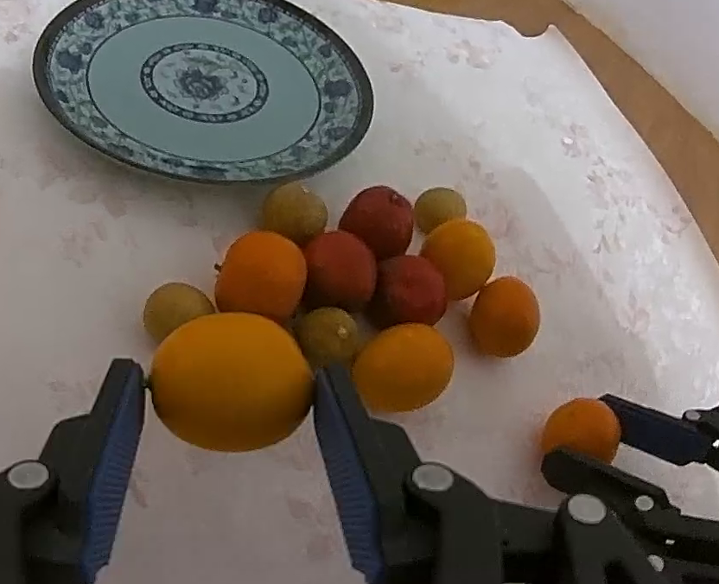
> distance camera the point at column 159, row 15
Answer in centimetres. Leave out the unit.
26.5
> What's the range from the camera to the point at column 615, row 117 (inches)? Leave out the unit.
16.2
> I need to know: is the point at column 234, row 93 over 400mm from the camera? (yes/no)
No.
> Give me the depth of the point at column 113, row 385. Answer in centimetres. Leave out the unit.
10.0
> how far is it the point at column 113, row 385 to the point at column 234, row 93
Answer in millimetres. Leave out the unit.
197
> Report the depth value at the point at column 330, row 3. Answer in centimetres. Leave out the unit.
34.7
